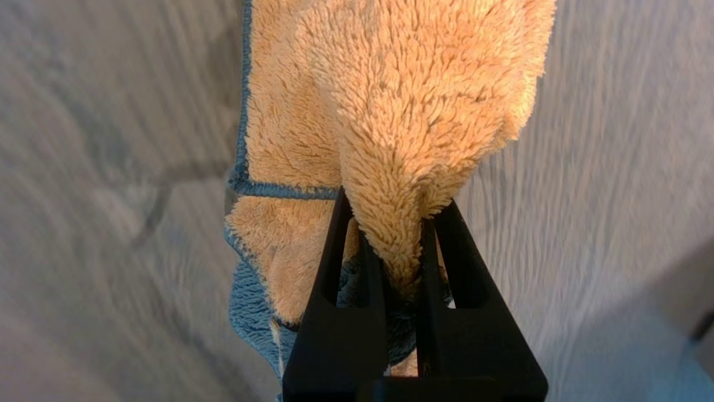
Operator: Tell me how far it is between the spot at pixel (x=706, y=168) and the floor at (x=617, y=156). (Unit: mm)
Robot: 70
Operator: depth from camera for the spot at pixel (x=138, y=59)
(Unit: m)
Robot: 0.159
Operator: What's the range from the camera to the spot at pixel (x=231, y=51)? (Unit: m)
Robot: 0.162
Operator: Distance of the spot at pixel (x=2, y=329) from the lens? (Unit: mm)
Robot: 244
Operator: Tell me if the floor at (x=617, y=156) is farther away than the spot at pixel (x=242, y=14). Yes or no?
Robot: yes
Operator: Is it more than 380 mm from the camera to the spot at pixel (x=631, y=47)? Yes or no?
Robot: no
